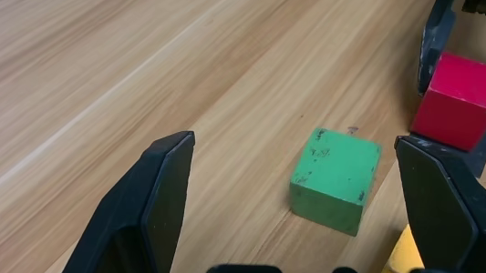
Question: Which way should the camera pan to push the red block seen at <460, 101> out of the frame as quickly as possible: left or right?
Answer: left

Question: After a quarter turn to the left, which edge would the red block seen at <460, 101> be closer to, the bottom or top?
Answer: top

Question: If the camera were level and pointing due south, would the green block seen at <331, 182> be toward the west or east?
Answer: west

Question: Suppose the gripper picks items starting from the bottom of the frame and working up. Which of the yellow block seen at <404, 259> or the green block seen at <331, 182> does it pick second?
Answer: the green block

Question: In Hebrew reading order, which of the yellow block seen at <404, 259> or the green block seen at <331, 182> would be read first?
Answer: the yellow block

